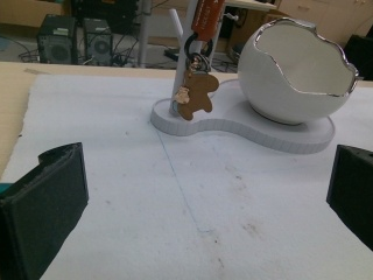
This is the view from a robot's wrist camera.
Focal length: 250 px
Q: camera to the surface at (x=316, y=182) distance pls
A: around 10.3in
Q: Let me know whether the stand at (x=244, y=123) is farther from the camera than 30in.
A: no
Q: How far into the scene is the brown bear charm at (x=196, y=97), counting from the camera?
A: around 10.1in
